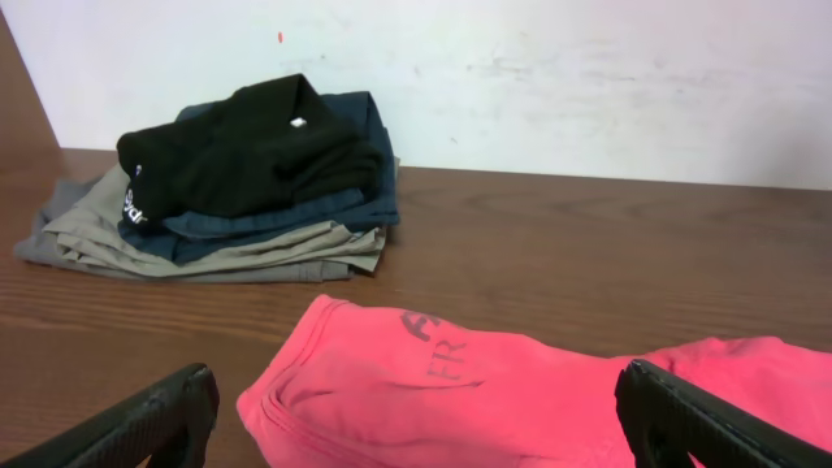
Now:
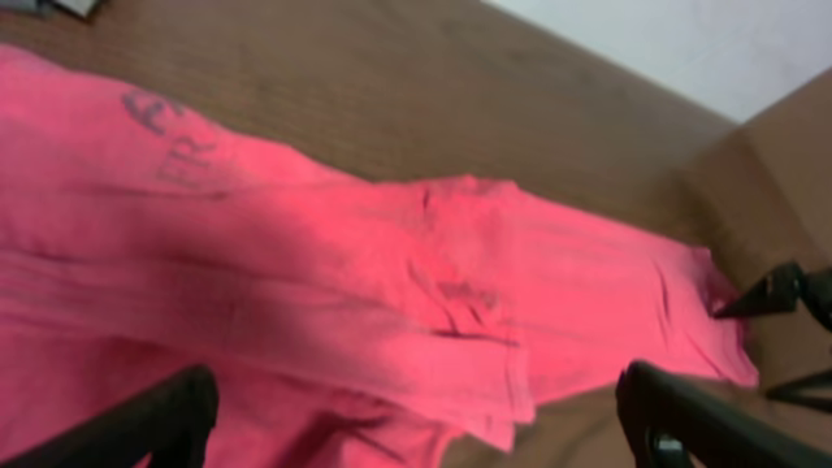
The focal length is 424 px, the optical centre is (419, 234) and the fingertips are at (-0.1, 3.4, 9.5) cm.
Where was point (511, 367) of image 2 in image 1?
out of view
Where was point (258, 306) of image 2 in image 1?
out of view
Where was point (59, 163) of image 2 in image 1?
[366, 372]
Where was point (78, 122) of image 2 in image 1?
[375, 342]
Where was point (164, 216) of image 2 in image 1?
[438, 405]
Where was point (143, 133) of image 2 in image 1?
[416, 341]
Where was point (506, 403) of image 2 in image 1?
out of view
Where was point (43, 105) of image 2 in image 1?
[356, 333]
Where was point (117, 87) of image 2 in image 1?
[396, 312]
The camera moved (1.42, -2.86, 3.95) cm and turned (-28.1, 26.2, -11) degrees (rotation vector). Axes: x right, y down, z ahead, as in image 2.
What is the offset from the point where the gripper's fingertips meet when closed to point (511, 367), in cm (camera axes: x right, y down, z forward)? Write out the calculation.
In image 1: out of view, so can't triangulate
Depth ≈ 29.0 cm
Right of the camera = (x − centre x) × depth / focal length = (511 − 419) × 29.0 / 424 = 6.3 cm
Down from the camera = (y − centre y) × depth / focal length = (367 − 234) × 29.0 / 424 = 9.1 cm
From the fingertips = (right, down, depth) − fingertips = (6.3, 9.1, 29.0) − (-0.1, 3.4, 9.5) = (6.4, 5.7, 19.5) cm
Between the fingers? no
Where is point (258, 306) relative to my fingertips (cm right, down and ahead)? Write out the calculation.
In image 1: out of view, so can't triangulate
Depth ≈ 23.3 cm
Right of the camera = (x − centre x) × depth / focal length = (258 − 419) × 23.3 / 424 = -8.8 cm
Down from the camera = (y − centre y) × depth / focal length = (306 − 234) × 23.3 / 424 = 4.0 cm
From the fingertips = (right, down, depth) − fingertips = (-8.8, 4.0, 23.3) − (-0.1, 3.4, 9.5) = (-8.7, 0.6, 13.8) cm
Between the fingers? no
